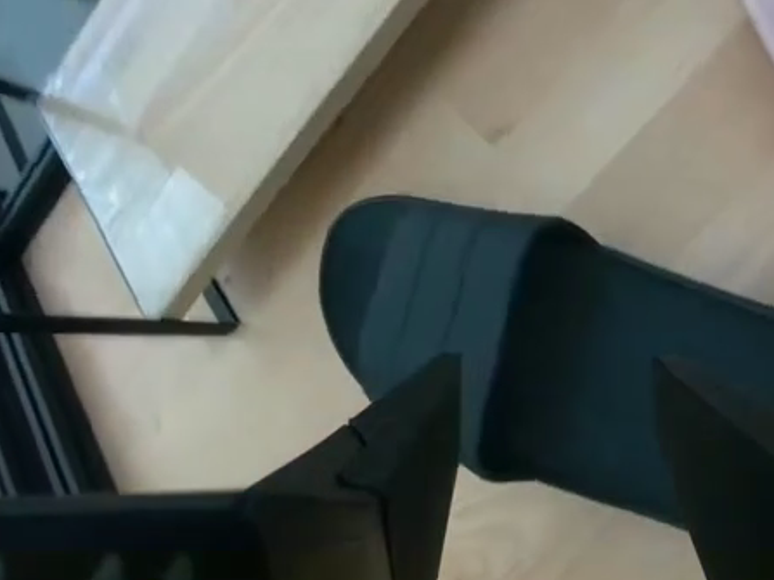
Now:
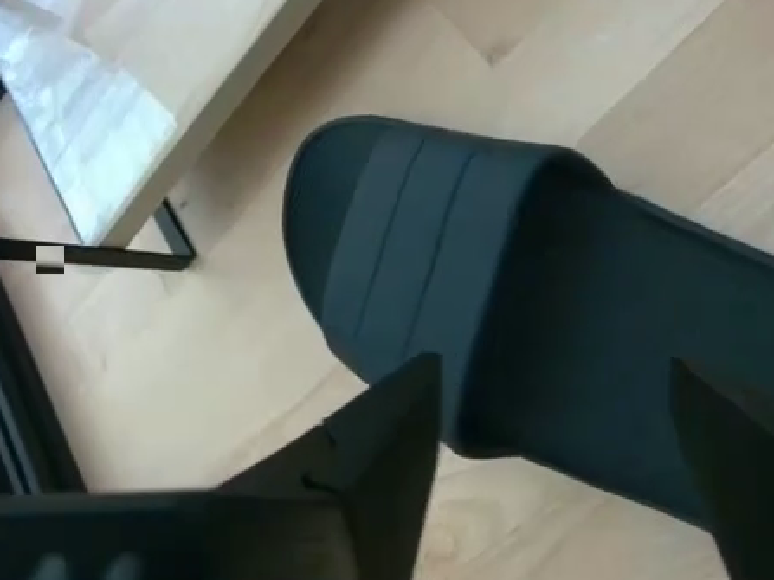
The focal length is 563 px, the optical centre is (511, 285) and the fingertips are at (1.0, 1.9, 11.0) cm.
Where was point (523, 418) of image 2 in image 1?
[537, 444]
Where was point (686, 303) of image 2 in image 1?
[668, 340]
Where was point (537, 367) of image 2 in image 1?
[546, 400]
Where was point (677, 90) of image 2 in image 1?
[648, 161]
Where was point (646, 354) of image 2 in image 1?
[638, 381]
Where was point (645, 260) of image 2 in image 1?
[630, 305]
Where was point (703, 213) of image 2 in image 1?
[678, 264]
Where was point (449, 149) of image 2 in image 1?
[460, 222]
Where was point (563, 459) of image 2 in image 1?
[574, 480]
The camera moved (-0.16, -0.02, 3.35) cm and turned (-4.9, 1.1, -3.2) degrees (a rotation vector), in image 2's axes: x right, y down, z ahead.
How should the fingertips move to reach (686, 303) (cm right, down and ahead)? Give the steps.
In image 1: (668, 340)
Lens distortion: small
Without the rotation = (668, 340) rotated by (4.9, -1.1, 3.2) degrees = (654, 300)
Disparity in x = 654 - 686 = -32 px
Pixels from centre = 654 - 511 = 143 px
Depth = (focal length × move right - pixels from centre × move ahead) / disparity = (563 × (-0.16) - 143 × 3.35) / (-32) = (-90.08 - 479.05) / (-32) = -569.13 / (-32) = 17.8 cm
Right of the camera = (x - centre x) × depth / focal length = (686 - 511) × 17.8 / 563 = 5.5 cm
Down from the camera = (y - centre y) × depth / focal length = (303 - 285) × 17.8 / 563 = 0.6 cm
From the fingertips = (right, down, depth) - fingertips = (5.5, 0.6, 17.8) - (1.0, 1.9, 11.0) = (4.5, -1.3, 6.8) cm
Would closing now pinch that exact spot? no
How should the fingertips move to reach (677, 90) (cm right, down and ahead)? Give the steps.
In image 1: (648, 161)
Lens distortion: small
Without the rotation = (648, 161) rotated by (4.9, -1.1, 3.2) degrees = (648, 118)
Disparity in x = 648 - 677 = -29 px
Pixels from centre = 648 - 511 = 137 px
Depth = (focal length × move right - pixels from centre × move ahead) / disparity = (563 × (-0.16) - 137 × 3.35) / (-29) = (-90.08 - 458.95) / (-29) = -549.03 / (-29) = 18.9 cm
Right of the camera = (x - centre x) × depth / focal length = (677 - 511) × 18.9 / 563 = 5.6 cm
Down from the camera = (y - centre y) × depth / focal length = (90 - 285) × 18.9 / 563 = -6.5 cm
From the fingertips = (right, down, depth) - fingertips = (5.6, -6.5, 18.9) - (1.0, 1.9, 11.0) = (4.6, -8.4, 7.9) cm
Would closing now pinch that exact spot? no
